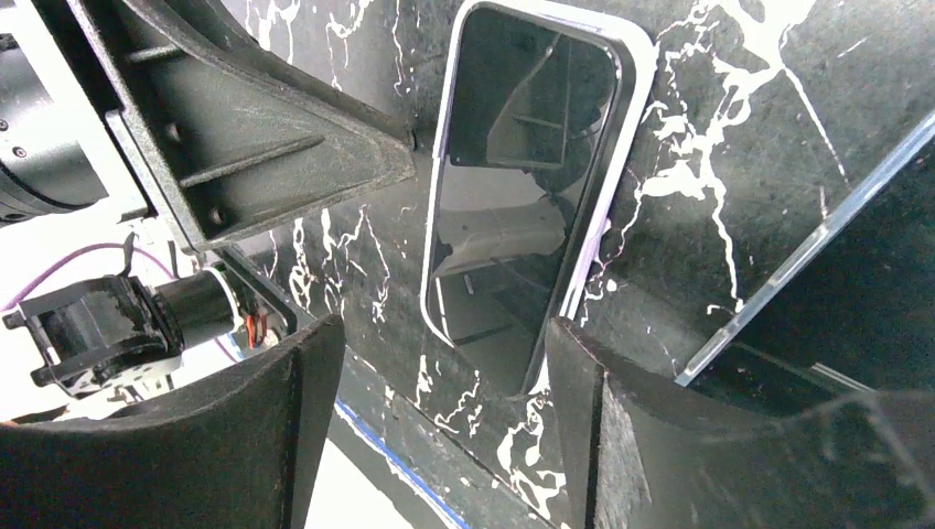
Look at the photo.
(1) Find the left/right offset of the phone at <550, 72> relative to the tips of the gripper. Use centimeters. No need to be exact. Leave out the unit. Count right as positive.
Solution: 4
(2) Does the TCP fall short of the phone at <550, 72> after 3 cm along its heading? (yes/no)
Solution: Yes.
